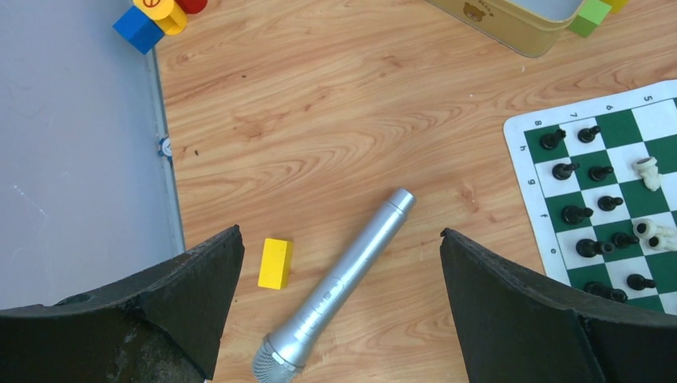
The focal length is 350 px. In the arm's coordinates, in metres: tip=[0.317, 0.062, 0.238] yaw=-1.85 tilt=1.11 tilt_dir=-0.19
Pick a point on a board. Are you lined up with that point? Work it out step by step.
Board: pixel (633, 115)
Going straight down, the gripper lands at: (376, 254)
Error right in the picture ≈ 0.267 m
Error up in the picture ≈ 0.145 m
Picture right, in the arm's axes = (cos(yaw), sin(yaw)) = (cos(-1.85), sin(-1.85)) = (-0.276, -0.961)
Picture up, in the arm's axes = (-sin(yaw), cos(yaw)) = (0.961, -0.276)
Move = error right × picture right + error up × picture up = 0.267 × (-0.276, -0.961) + 0.145 × (0.961, -0.276) = (0.066, -0.297) m
Target = tip + move = (0.317, 0.062) + (0.066, -0.297) = (0.383, -0.235) m
Distance to move = √(0.066² + (-0.297)²) = 0.304 m
Lined up (within 0.02 m)? 0.304 ≥ 0.02, so no
